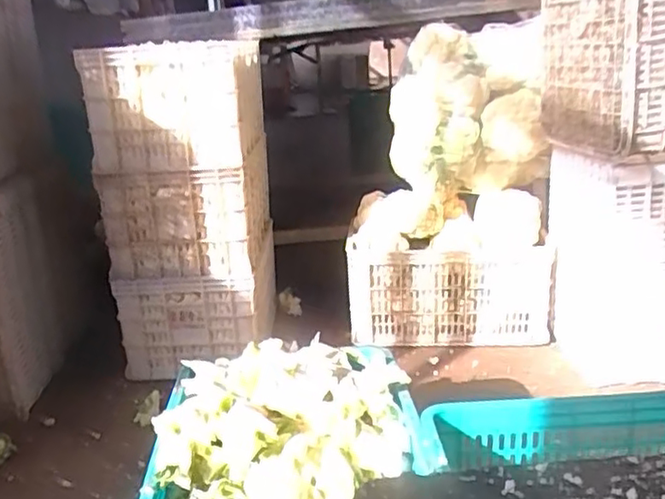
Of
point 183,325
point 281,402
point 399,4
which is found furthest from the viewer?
point 399,4

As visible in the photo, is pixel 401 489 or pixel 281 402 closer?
pixel 401 489

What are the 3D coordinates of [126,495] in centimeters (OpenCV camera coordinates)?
(-40.0, 47.7, 124.2)

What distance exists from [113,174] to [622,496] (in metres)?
1.220

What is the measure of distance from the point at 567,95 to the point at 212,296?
36.87 inches

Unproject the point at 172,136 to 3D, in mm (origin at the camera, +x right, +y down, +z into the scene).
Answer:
(-363, -255, 1445)

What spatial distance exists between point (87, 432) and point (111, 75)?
783 mm

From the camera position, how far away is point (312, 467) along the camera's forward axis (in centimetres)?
84.1

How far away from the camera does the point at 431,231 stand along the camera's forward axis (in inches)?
69.32

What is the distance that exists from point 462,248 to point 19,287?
1069mm

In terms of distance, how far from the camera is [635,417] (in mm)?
938

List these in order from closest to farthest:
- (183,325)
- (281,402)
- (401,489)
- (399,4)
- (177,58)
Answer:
(401,489), (281,402), (177,58), (183,325), (399,4)

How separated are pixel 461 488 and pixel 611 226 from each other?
0.989m

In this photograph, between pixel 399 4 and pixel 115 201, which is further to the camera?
pixel 399 4

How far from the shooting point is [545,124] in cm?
158.0

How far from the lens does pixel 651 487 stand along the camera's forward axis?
0.608 metres

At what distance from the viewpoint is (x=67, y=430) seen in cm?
141.9

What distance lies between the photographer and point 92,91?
145.1cm

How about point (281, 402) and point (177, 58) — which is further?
point (177, 58)

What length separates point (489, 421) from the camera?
0.937m

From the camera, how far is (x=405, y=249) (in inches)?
68.99

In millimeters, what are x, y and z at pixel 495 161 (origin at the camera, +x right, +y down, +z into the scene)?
(432, -235, 1726)

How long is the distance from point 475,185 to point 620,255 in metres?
0.458
